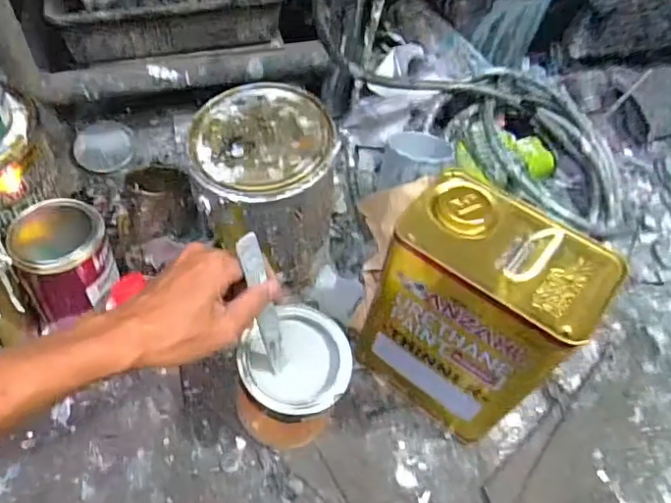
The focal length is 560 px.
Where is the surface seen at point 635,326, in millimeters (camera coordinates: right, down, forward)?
(360, 90, 762)

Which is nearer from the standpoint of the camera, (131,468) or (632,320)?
(131,468)

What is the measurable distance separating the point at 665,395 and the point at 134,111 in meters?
0.821

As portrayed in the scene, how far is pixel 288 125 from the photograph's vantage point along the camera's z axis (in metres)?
0.599

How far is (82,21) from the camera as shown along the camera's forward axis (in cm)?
65.6

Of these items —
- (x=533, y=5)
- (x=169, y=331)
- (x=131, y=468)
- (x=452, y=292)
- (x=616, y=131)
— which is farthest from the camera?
(x=616, y=131)

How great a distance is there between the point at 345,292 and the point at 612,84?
1.843 feet

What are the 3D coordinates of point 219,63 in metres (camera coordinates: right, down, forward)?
(-0.164, -0.264, 0.759)

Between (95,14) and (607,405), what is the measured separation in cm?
77.4

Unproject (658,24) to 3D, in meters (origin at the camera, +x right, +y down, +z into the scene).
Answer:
(0.486, -0.351, 0.936)

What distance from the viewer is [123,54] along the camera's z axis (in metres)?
0.708

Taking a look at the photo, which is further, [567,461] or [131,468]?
[567,461]

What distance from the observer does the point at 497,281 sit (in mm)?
480

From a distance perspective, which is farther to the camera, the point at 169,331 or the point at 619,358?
the point at 619,358

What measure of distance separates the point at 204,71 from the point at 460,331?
49.7 cm

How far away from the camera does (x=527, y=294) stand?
1.541 feet

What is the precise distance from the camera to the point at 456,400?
59.7 cm

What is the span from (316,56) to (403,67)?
0.405 ft

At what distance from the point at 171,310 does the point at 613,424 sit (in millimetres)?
556

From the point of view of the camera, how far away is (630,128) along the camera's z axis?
92.7 cm

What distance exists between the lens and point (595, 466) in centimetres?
67.6

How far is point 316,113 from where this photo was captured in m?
0.608

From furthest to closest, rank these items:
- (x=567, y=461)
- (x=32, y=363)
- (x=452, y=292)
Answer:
(x=567, y=461) → (x=452, y=292) → (x=32, y=363)
